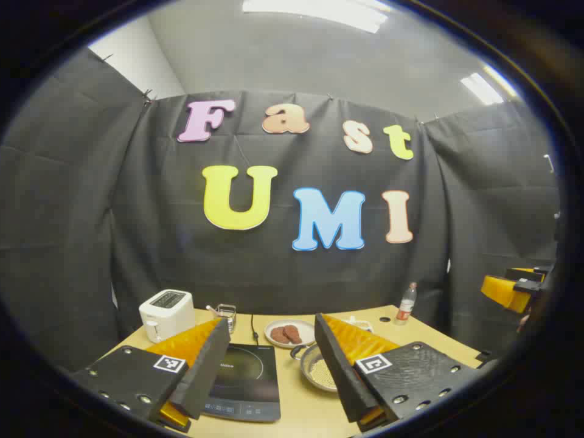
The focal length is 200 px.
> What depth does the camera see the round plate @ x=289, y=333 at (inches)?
It's about 24.8in away.
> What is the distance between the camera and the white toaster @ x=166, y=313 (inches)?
That's 17.1in.
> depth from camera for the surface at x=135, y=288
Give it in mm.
About 716mm from the camera.
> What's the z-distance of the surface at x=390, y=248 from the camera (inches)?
Maybe 38.5in.
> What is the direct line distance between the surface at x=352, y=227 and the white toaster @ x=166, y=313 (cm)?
90.1cm
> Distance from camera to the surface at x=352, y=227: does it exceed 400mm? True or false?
true
